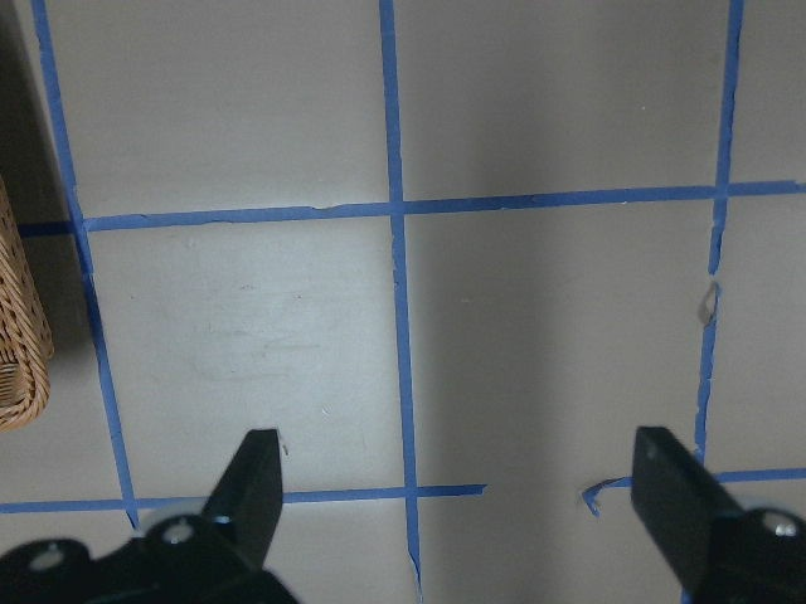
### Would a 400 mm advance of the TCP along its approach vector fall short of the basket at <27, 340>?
No.

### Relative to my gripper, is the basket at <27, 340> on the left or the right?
left

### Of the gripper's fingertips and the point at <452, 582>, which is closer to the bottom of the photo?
The point at <452, 582>.

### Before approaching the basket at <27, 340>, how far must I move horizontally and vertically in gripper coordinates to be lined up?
Left: 277 mm, down: 37 mm.

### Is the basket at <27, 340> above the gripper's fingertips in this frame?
Yes.

